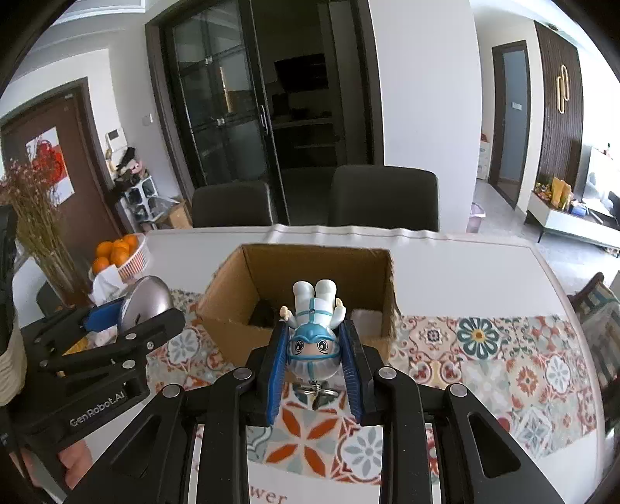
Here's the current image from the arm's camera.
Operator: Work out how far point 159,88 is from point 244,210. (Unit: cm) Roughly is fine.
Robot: 153 cm.
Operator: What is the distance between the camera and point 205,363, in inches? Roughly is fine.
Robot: 15 in.
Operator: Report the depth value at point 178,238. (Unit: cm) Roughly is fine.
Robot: 77 cm.
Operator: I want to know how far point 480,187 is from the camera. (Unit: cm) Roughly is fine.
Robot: 262 cm.
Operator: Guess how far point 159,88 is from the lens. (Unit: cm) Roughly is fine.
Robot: 114 cm.
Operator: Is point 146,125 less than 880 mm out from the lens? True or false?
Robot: False.
